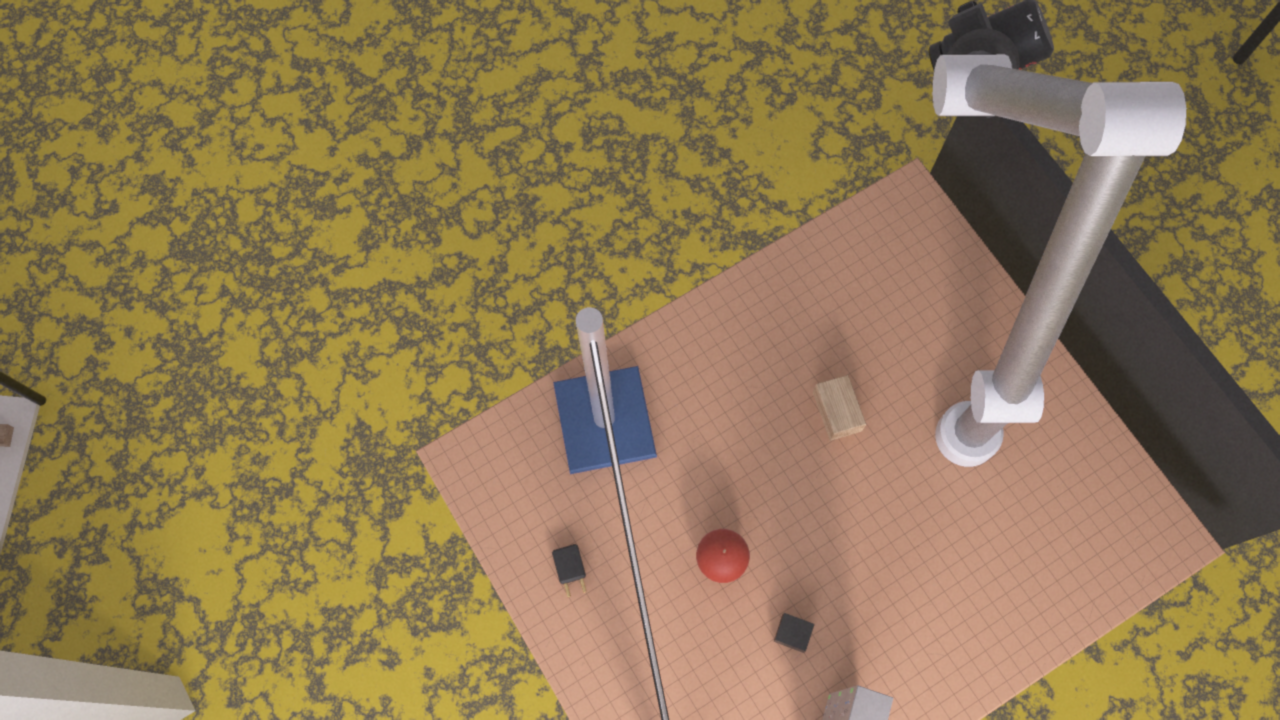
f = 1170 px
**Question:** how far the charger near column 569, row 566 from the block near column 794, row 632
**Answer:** roughly 0.9 feet

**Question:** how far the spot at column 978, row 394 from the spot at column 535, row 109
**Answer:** roughly 5.1 feet

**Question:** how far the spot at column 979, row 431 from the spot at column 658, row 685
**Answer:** roughly 1.6 feet

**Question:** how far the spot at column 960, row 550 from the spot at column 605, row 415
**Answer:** roughly 1.6 feet

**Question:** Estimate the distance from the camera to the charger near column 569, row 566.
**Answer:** roughly 4.5 feet

